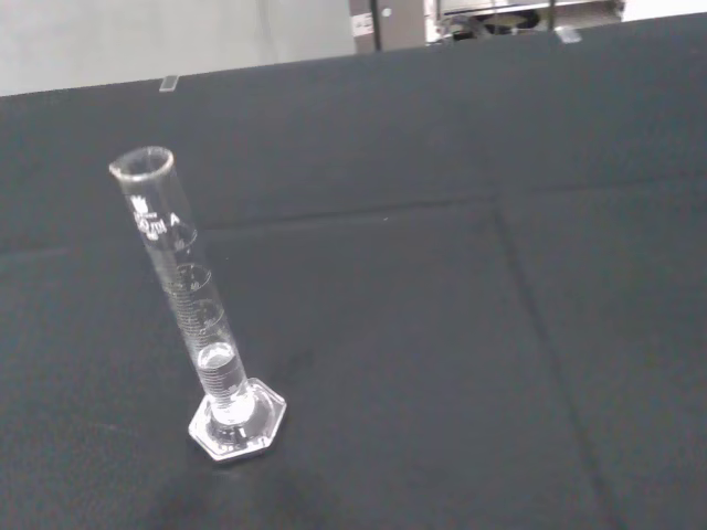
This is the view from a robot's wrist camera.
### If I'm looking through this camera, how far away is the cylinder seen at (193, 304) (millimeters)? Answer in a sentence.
The camera is separated from the cylinder seen at (193, 304) by 358 millimetres.

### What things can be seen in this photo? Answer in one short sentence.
A clear graduated cylinder holding some clear liquid stands on a dark cloth-like surface, with a grey area and some blurry equipment behind it.

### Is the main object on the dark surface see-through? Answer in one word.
Yes

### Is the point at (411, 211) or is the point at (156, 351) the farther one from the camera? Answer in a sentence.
Of the point at (411, 211) and the point at (156, 351), the one with the larger depth is the point at (411, 211).

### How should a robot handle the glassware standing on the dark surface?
Grip it gently around its body and keep it upright so it does not break or spill.

